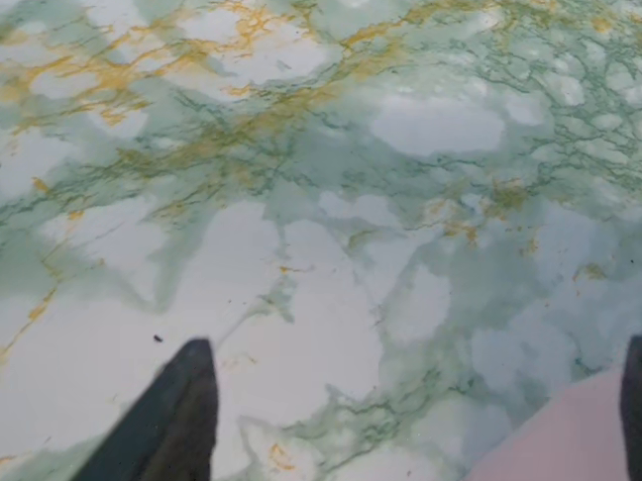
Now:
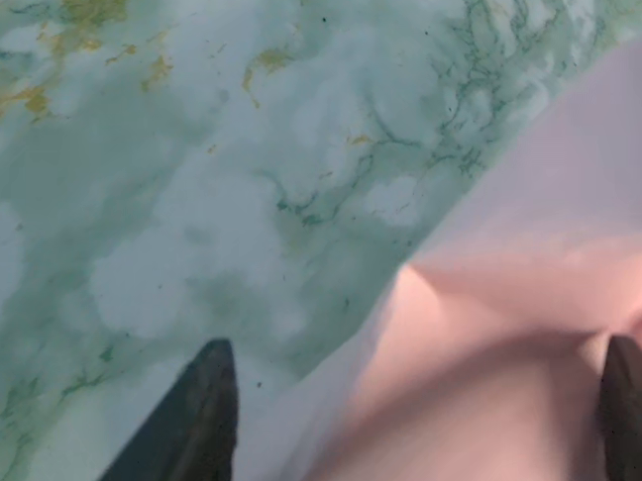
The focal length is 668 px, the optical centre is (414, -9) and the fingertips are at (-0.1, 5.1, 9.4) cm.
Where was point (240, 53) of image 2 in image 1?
[575, 258]
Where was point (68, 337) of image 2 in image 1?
[457, 362]
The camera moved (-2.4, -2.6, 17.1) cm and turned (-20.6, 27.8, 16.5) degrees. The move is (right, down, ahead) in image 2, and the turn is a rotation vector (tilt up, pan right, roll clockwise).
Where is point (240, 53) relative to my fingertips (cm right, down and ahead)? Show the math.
Match in image 1: (575, 258)
Lens distortion: small, but non-square pixels can throw off triangulation
Estimated depth ≈ 23.1 cm
Right of the camera ≈ -6.1 cm
Down from the camera ≈ 2.0 cm
Offset = (right, down, depth) - fingertips = (-6.1, 2.0, 23.1) - (-0.1, 5.1, 9.4) = (-6.0, -3.1, 13.7) cm
Is that point where the fingertips would close? no
